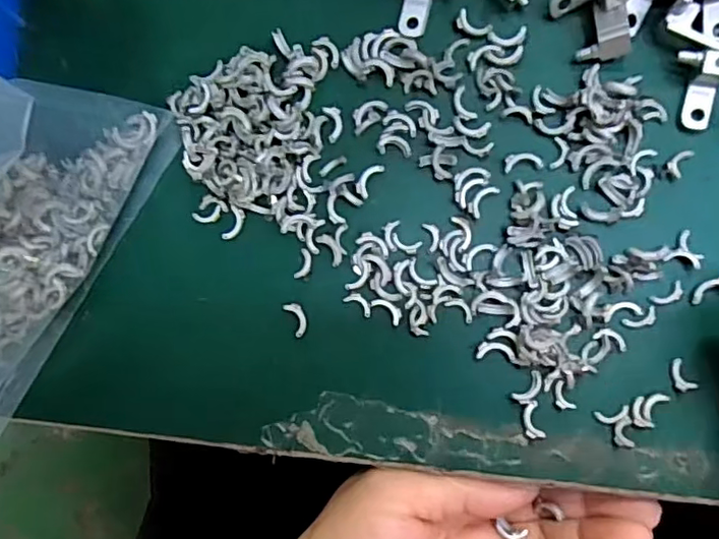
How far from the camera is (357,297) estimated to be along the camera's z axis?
0.22 m

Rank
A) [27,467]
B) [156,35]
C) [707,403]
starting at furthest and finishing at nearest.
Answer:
1. [27,467]
2. [156,35]
3. [707,403]

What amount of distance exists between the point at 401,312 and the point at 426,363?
0.82 inches

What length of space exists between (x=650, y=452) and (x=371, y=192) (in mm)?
133

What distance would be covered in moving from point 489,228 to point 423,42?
0.238ft

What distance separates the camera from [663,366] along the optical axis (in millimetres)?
214

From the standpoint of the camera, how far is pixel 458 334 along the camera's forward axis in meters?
0.22

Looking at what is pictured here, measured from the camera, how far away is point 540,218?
0.22 m

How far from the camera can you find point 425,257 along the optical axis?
222mm

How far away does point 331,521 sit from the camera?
0.22 metres

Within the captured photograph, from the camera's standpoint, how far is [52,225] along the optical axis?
213 millimetres

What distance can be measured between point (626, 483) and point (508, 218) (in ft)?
0.33

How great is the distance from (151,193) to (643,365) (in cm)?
19.1

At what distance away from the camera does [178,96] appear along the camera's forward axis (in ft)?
0.76

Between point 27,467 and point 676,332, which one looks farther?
point 27,467

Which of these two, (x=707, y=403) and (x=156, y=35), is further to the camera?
(x=156, y=35)

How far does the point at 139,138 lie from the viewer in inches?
8.82

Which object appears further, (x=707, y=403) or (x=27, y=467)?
(x=27, y=467)

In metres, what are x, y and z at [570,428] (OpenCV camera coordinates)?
(0.073, 0.056, 0.214)

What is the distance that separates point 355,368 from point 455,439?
0.145 ft

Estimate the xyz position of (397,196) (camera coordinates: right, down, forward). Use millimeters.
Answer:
(13, -26, 225)

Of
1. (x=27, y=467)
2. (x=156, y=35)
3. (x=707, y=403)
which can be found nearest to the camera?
(x=707, y=403)

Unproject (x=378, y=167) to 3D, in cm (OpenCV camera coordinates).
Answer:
(0.6, -3.7, 22.6)
